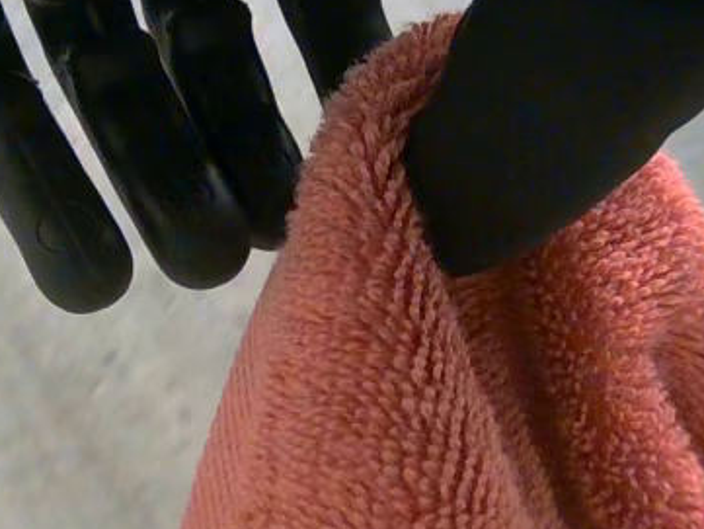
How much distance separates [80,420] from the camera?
1.934 ft

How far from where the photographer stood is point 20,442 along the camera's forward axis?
1.839ft

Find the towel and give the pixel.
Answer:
(480,504)

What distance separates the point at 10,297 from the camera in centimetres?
59.8

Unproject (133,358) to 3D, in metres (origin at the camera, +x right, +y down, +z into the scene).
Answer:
(-0.185, 0.079, 0.631)

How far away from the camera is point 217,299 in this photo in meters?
0.692

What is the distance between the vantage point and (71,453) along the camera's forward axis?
577mm

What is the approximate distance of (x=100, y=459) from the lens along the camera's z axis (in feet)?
1.924

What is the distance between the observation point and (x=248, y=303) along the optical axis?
70.5 centimetres

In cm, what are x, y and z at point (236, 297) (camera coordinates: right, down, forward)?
(-10.7, 3.1, 70.3)

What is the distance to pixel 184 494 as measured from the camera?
1.998ft
